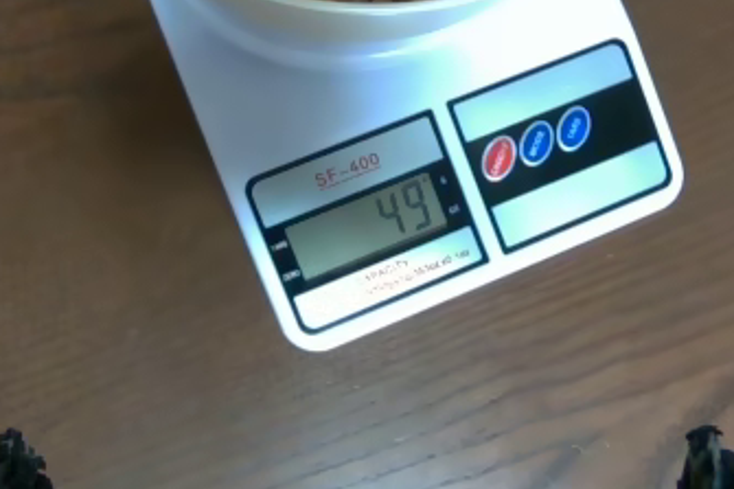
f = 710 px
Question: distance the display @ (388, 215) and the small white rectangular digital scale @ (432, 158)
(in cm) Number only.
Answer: 2.5

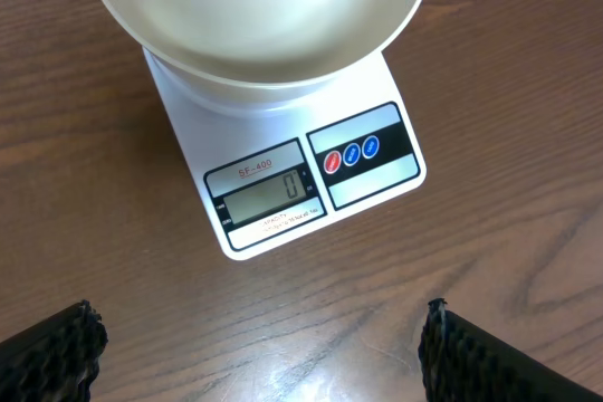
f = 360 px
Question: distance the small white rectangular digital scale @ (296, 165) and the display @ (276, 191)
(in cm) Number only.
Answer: 2.2

